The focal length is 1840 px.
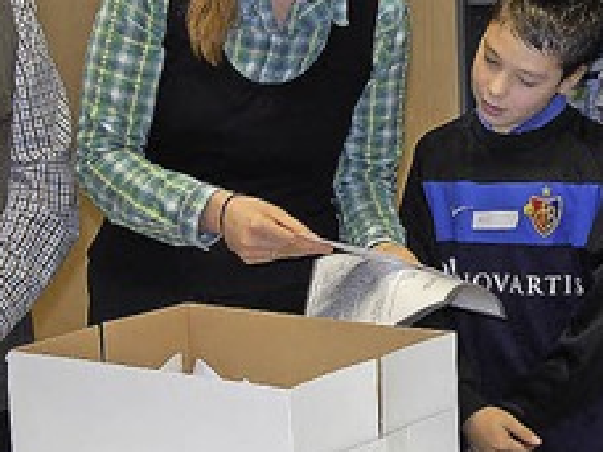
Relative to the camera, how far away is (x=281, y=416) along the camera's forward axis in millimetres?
1790

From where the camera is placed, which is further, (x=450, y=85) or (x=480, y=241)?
(x=450, y=85)

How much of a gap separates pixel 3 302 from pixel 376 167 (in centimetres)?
61

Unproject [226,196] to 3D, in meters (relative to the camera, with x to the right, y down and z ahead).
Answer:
(-0.10, -0.04, 2.42)

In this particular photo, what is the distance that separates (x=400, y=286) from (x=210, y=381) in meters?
0.41

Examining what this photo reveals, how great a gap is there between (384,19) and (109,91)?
0.41 meters

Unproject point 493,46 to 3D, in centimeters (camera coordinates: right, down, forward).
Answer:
(27, -25, 258)

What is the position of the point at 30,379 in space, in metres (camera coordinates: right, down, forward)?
(-0.29, 0.16, 2.01)

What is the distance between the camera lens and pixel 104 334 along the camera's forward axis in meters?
2.13

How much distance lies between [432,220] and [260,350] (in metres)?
0.52

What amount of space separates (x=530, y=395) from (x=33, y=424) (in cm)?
74

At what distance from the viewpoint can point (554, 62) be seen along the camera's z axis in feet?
8.36

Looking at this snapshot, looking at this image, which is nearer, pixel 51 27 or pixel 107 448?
pixel 107 448

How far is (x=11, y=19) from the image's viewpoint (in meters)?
2.45

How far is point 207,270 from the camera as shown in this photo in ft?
8.48

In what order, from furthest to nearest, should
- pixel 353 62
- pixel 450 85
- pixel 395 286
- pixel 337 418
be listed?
pixel 450 85, pixel 353 62, pixel 395 286, pixel 337 418

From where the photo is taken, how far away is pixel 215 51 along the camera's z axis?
8.16 feet

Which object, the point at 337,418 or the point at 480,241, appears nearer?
the point at 337,418

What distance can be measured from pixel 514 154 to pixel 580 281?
8.0 inches

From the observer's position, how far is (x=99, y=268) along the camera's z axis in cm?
268

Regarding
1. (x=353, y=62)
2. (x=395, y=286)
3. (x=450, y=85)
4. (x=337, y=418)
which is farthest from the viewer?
(x=450, y=85)

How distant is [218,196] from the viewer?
242 cm

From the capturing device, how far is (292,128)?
2.55 m
